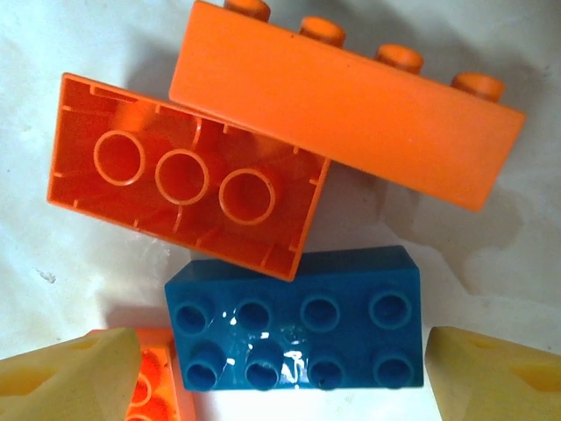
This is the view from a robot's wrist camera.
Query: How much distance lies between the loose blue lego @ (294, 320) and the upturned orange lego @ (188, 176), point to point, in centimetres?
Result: 4.5 centimetres
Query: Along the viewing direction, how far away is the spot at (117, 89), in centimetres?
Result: 7.6 centimetres
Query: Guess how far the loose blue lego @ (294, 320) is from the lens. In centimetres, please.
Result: 8.6 centimetres
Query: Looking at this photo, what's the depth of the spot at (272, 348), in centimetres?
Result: 8.8 centimetres
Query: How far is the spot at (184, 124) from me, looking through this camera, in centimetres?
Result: 9.3 centimetres
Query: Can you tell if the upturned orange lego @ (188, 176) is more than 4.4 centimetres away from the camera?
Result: Yes
